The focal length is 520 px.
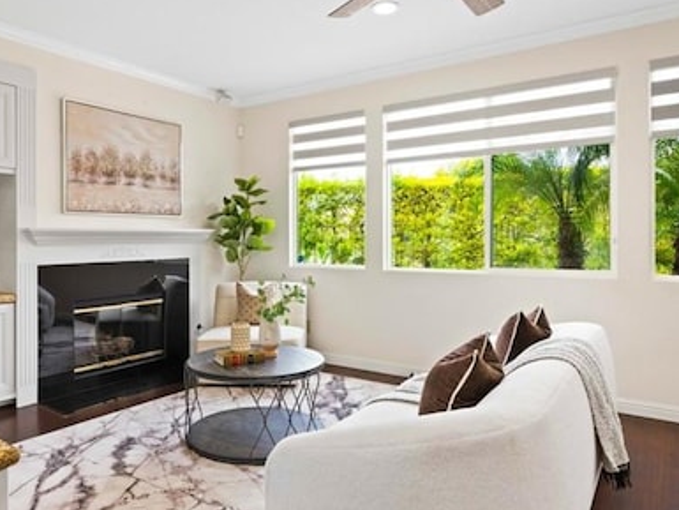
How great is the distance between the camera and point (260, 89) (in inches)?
204

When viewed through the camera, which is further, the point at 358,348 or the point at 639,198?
the point at 358,348

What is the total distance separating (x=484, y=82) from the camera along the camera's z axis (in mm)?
4276

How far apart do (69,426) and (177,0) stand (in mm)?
2789

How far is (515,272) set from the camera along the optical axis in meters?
4.20

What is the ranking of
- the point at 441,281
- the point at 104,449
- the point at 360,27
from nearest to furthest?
the point at 104,449 < the point at 360,27 < the point at 441,281

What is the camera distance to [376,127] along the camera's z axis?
476 centimetres

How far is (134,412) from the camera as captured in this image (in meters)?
3.51

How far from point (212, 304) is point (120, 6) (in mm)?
2885

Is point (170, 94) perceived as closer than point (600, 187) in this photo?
No

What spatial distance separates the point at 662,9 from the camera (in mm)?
3608

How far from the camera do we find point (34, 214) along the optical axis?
3.71 meters

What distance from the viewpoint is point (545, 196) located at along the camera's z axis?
4.22m

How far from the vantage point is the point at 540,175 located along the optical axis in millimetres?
4220

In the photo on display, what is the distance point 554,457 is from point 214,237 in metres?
4.17

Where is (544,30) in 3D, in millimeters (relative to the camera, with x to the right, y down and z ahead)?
(1456, -1618, 3929)

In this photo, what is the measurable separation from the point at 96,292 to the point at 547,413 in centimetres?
372

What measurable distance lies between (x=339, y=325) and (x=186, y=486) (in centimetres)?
262

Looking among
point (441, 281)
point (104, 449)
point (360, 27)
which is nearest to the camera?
point (104, 449)

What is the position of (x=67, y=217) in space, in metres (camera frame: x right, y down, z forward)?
(-2.16, -0.29, 3.97)

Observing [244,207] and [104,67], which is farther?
[244,207]

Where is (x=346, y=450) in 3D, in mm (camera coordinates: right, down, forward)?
(15, 596, 1613)

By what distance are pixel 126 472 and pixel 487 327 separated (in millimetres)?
2851
